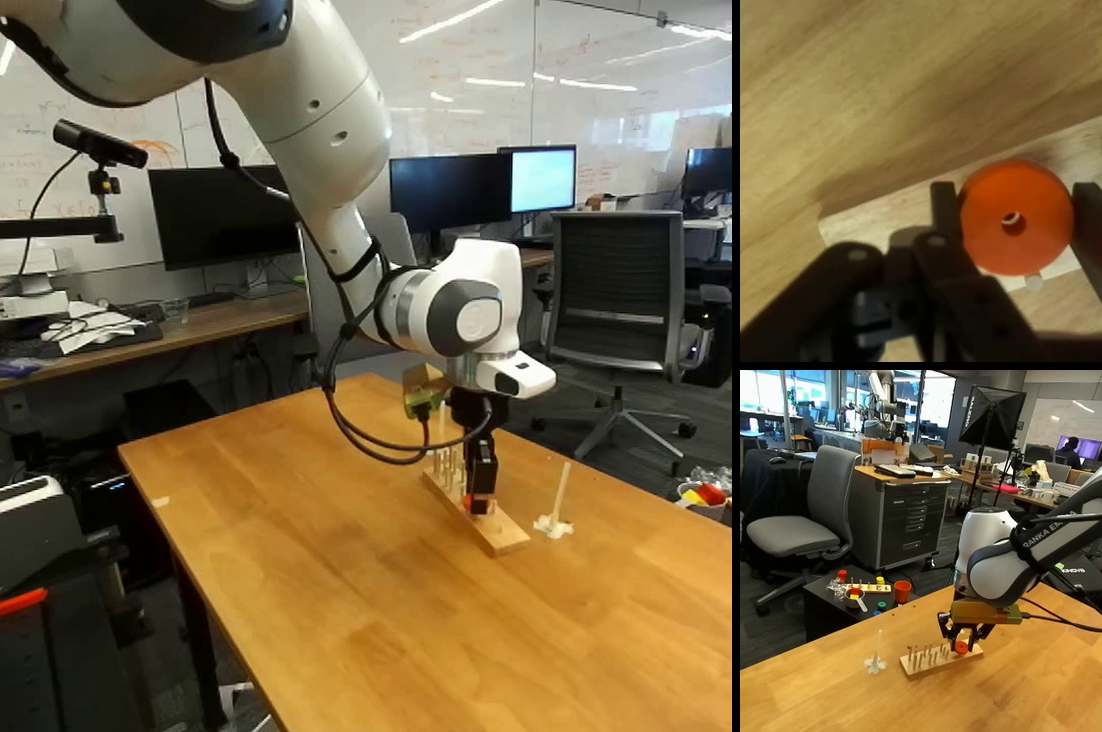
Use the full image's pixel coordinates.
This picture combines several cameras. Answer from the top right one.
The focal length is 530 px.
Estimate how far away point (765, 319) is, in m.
0.10
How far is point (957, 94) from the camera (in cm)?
19.1
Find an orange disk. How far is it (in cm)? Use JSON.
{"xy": [1028, 201], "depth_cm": 16.2}
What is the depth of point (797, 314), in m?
0.10
